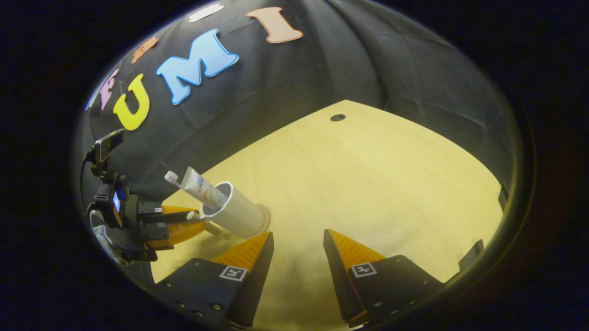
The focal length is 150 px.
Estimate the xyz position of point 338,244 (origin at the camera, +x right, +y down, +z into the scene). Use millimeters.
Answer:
(42, 64, 115)

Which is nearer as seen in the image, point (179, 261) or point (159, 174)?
point (179, 261)

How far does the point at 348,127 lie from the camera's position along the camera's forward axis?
0.408 meters

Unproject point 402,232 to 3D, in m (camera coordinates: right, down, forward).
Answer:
(0.171, 0.090, 0.168)

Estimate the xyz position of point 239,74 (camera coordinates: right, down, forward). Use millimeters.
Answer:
(-192, -451, 420)

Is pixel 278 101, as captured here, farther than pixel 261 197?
Yes

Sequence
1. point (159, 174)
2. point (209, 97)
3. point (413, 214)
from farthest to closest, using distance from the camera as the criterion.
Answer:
point (159, 174) → point (209, 97) → point (413, 214)

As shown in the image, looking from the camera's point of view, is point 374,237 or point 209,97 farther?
point 209,97

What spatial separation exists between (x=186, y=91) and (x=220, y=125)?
9.82 inches

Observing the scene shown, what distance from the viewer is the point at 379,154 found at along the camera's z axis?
0.288 m

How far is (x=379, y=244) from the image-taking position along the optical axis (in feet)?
0.576

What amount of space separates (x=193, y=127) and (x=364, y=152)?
0.647 metres

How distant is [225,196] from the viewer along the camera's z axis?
22.8 cm

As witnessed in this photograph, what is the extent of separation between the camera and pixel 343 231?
22.1cm

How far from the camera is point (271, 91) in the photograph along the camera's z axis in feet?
1.620

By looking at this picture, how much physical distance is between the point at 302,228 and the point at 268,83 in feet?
1.861

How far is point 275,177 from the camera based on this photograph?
38.5cm

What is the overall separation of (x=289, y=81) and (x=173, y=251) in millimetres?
814

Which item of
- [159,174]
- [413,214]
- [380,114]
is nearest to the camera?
[413,214]

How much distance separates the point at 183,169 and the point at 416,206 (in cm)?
88.9

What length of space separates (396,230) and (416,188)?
0.094 metres

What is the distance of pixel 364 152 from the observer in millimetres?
314

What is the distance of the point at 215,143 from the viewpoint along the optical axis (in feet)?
1.948
